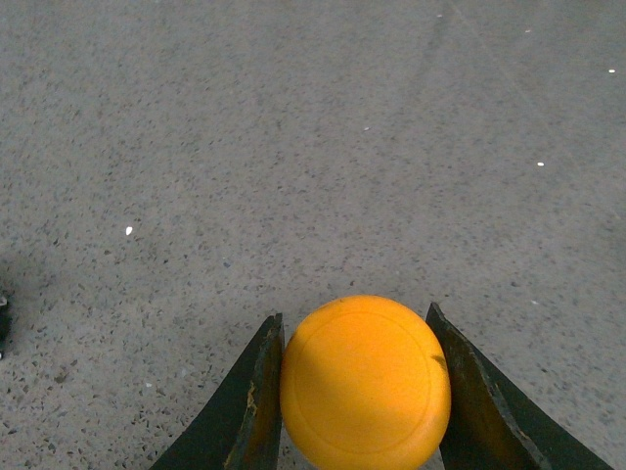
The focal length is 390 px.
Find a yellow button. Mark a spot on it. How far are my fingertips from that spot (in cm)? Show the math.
Where the fingertips would meet: at (346, 323), depth ≈ 10.2 cm
Yellow button: at (366, 382), depth ≈ 7.8 cm
Forward = object depth - fingertip depth = 7.8 - 10.2 = -2.4 cm
Right of the fingertips ≈ 0.2 cm
Down from the fingertips ≈ 0.7 cm
Straight-line distance = sqrt(forward^2 + right^2 + down^2) = sqrt((-2.4)^2 + 0.2^2 + 0.7^2) = 2.5 cm
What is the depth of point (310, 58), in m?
0.34
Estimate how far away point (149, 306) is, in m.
0.19
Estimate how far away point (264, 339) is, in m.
0.08
